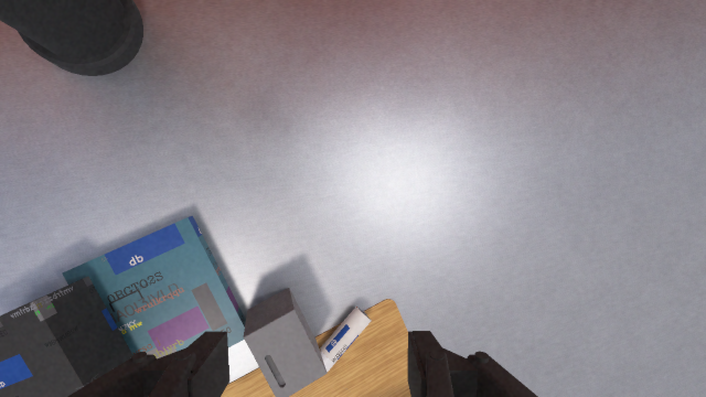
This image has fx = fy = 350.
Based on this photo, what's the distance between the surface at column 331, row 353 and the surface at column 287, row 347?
7 cm

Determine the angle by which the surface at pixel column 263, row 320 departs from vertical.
1°

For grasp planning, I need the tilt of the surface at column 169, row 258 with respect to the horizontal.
0°

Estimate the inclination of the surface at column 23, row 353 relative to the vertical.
68°

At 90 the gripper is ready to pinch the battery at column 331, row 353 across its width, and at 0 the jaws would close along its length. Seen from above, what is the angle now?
46°

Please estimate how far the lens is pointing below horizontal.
76°

